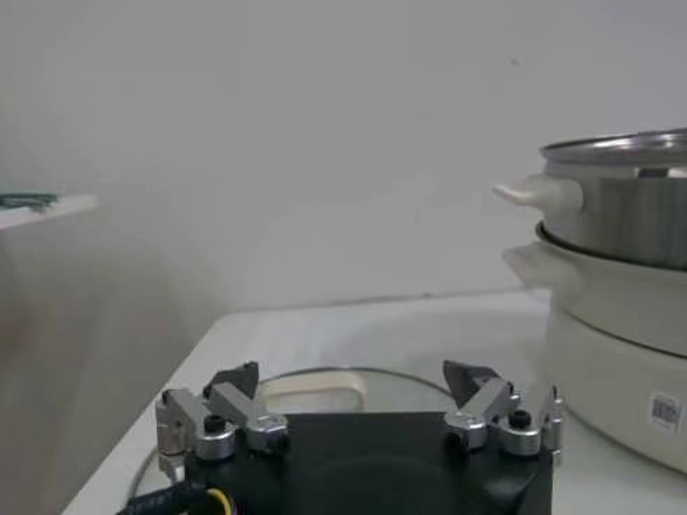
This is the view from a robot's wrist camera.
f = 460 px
- the surface at <181, 375> / the surface at <221, 316> distance: 0.212 m
- the surface at <252, 357> / the surface at <470, 325> distance: 0.281 m
- the surface at <53, 185> or the surface at <181, 375> in front: the surface at <181, 375>
- the surface at <462, 88> observed depth: 0.638 m
- the surface at <221, 316> distance from lens: 0.734 m
- d(the surface at <462, 88>, the surface at <207, 174>): 0.383 m
- which nearer the surface at <207, 174> or the surface at <252, 357>: the surface at <252, 357>
